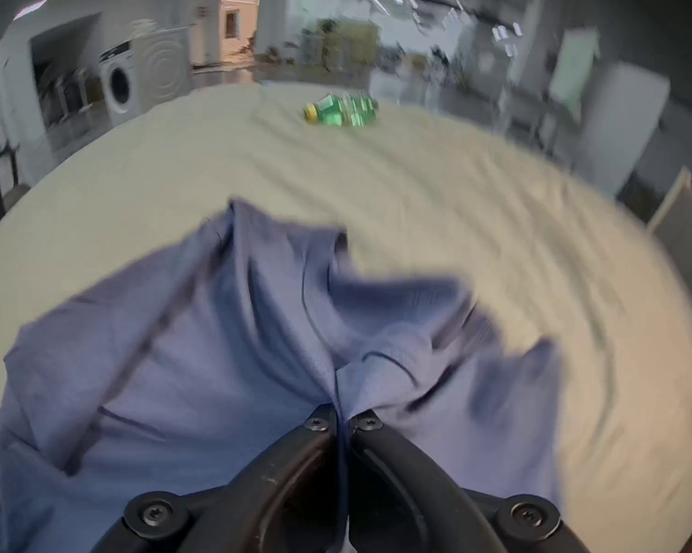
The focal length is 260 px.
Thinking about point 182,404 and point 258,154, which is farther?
point 258,154

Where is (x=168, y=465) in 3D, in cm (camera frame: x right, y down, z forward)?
(-9.6, 10.0, 9.5)

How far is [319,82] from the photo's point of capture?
3271mm

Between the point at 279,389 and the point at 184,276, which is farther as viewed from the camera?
the point at 184,276

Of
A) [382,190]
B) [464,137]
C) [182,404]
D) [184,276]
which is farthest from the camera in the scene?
[464,137]

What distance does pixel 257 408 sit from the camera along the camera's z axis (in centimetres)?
12.3

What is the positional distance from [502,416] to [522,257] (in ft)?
0.662

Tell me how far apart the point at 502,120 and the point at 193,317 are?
3.934 meters

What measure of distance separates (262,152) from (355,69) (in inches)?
231.73

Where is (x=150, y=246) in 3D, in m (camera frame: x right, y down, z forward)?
(-0.175, -0.030, 0.195)

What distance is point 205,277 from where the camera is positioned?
162 millimetres

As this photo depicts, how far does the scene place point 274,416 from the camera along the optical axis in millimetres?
121

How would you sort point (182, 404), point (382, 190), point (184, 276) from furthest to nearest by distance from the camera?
point (382, 190)
point (184, 276)
point (182, 404)

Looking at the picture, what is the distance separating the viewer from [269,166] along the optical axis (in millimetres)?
297

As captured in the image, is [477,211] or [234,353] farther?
[477,211]

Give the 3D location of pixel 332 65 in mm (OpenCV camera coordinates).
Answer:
(-238, -4070, 4021)

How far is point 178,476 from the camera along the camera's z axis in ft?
0.301

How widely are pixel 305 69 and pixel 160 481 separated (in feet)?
18.686

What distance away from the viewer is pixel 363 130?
43.0 centimetres

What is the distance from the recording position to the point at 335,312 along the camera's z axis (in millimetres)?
156

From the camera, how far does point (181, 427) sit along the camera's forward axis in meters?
0.110

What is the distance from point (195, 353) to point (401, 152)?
0.386 m

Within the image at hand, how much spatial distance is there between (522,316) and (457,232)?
0.110 metres
